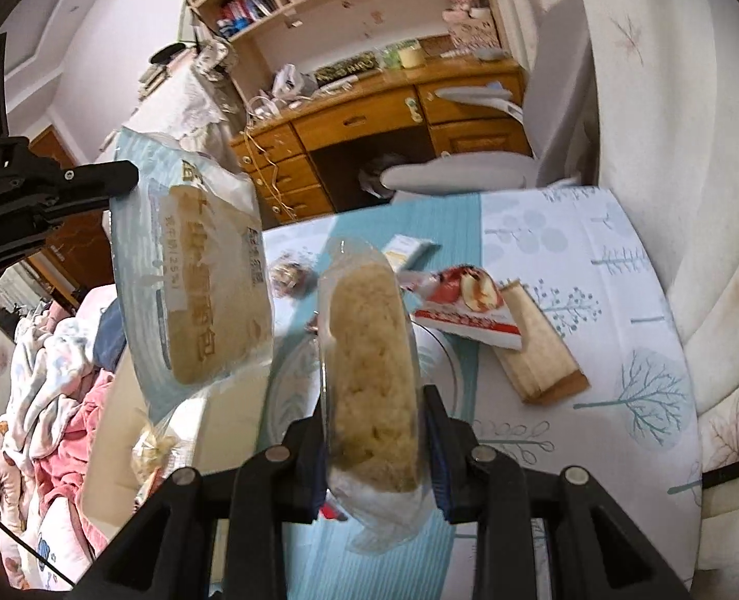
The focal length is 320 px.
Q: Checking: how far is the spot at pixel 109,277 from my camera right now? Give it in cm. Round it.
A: I'd estimate 257cm.
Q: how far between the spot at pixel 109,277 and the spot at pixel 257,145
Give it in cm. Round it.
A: About 277cm, straight-line.
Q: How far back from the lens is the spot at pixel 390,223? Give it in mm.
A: It's about 451mm away.
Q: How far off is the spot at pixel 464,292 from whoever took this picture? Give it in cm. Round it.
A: Approximately 25cm.
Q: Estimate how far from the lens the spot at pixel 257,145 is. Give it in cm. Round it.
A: Somewhere near 115cm.
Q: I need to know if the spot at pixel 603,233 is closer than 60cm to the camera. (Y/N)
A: Y
